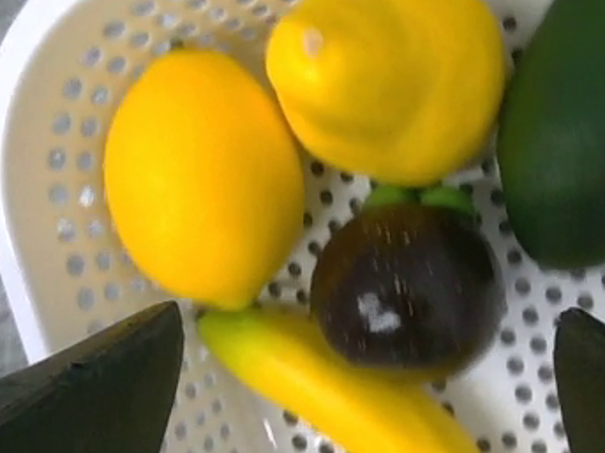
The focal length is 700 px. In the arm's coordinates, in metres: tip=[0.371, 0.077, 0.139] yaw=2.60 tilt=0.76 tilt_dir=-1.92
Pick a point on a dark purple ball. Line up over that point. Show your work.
Dark purple ball: at (404, 284)
Where the gripper would land: (412, 267)
Offset right in the picture ≈ -0.002 m
Offset up in the picture ≈ -0.006 m
Picture right, in the arm's axes = (cos(yaw), sin(yaw)) = (cos(2.60), sin(2.60)) = (-0.857, 0.516)
Picture up, in the arm's axes = (-sin(yaw), cos(yaw)) = (-0.516, -0.857)
Move = offset right · picture right + offset up · picture up = -0.002 · (-0.857, 0.516) + (-0.006) · (-0.516, -0.857) = (0.005, 0.004) m
Target = tip + move = (0.371, 0.077) + (0.005, 0.004) = (0.376, 0.081) m
Distance to move = √(0.005² + 0.004²) = 0.006 m
Lined up to begin with (within 0.02 m)? 0.006 < 0.02, so yes
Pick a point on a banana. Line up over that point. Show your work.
Banana: at (374, 429)
Where the gripper would land: (412, 267)
Offset right in the picture ≈ -0.017 m
Offset up in the picture ≈ -0.064 m
Picture right, in the arm's axes = (cos(yaw), sin(yaw)) = (cos(2.60), sin(2.60)) = (-0.857, 0.516)
Picture up, in the arm's axes = (-sin(yaw), cos(yaw)) = (-0.516, -0.857)
Move = offset right · picture right + offset up · picture up = -0.017 · (-0.857, 0.516) + (-0.064) · (-0.516, -0.857) = (0.048, 0.046) m
Target = tip + move = (0.371, 0.077) + (0.048, 0.046) = (0.419, 0.123) m
Distance to move = √(0.048² + 0.046²) = 0.066 m
Lined up to begin with (within 0.02 m)? 0.066 ≥ 0.02, so no
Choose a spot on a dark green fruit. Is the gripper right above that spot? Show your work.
Dark green fruit: at (595, 110)
Where the gripper would land: (412, 267)
Offset right in the picture ≈ 0.054 m
Offset up in the picture ≈ 0.048 m
Picture right, in the arm's axes = (cos(yaw), sin(yaw)) = (cos(2.60), sin(2.60)) = (-0.857, 0.516)
Picture up, in the arm's axes = (-sin(yaw), cos(yaw)) = (-0.516, -0.857)
Move = offset right · picture right + offset up · picture up = 0.054 · (-0.857, 0.516) + 0.048 · (-0.516, -0.857) = (-0.071, -0.013) m
Target = tip + move = (0.371, 0.077) + (-0.071, -0.013) = (0.300, 0.064) m
Distance to move = √((-0.071)² + (-0.013)²) = 0.072 m
Lined up (within 0.02 m)? 0.072 ≥ 0.02, so no
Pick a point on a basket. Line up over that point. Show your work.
Basket: at (39, 134)
Where the gripper would land: (412, 267)
Offset right in the picture ≈ -0.114 m
Offset up in the picture ≈ 0.041 m
Picture right, in the arm's axes = (cos(yaw), sin(yaw)) = (cos(2.60), sin(2.60)) = (-0.857, 0.516)
Picture up, in the arm's axes = (-sin(yaw), cos(yaw)) = (-0.516, -0.857)
Move = offset right · picture right + offset up · picture up = -0.114 · (-0.857, 0.516) + 0.041 · (-0.516, -0.857) = (0.077, -0.094) m
Target = tip + move = (0.371, 0.077) + (0.077, -0.094) = (0.448, -0.017) m
Distance to move = √(0.077² + (-0.094)²) = 0.122 m
Lined up to begin with (within 0.02 m)? 0.122 ≥ 0.02, so no
